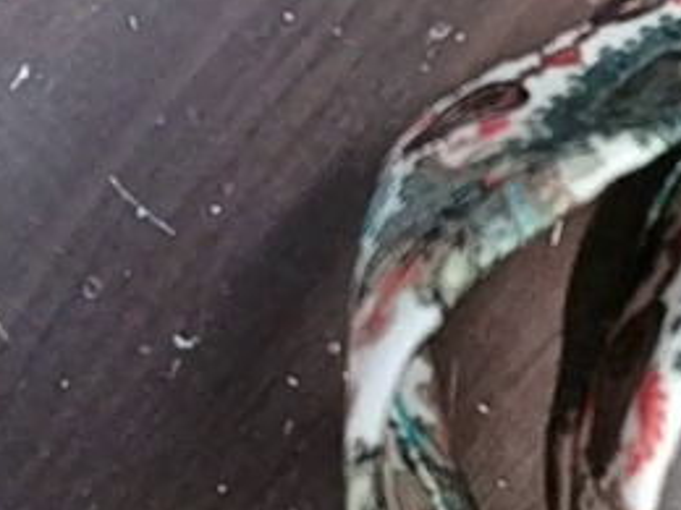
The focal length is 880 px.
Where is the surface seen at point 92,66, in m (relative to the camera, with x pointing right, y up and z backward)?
(-0.052, 0.037, -0.175)

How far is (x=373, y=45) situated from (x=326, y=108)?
0.015 m

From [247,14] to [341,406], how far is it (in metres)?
0.078

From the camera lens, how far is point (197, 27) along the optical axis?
171 mm

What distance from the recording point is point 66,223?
0.167m

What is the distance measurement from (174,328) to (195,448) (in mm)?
22

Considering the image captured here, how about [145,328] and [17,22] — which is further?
[17,22]

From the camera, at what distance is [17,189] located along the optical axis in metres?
0.172

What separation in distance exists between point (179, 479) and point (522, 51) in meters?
0.098

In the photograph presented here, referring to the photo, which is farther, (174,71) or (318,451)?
(174,71)

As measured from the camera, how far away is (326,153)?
0.158m

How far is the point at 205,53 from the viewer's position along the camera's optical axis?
0.555 feet

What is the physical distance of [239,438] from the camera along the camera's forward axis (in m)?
0.150

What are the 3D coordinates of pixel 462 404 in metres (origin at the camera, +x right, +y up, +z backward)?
(0.020, -0.024, -0.142)

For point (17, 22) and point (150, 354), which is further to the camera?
point (17, 22)

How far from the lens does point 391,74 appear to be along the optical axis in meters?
0.159

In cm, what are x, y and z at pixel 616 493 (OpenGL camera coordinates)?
(2.2, -2.0, -6.9)

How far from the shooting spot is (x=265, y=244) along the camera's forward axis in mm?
156

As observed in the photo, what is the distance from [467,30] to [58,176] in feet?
0.277

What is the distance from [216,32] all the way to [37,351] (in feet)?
0.229

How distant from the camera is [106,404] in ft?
0.515
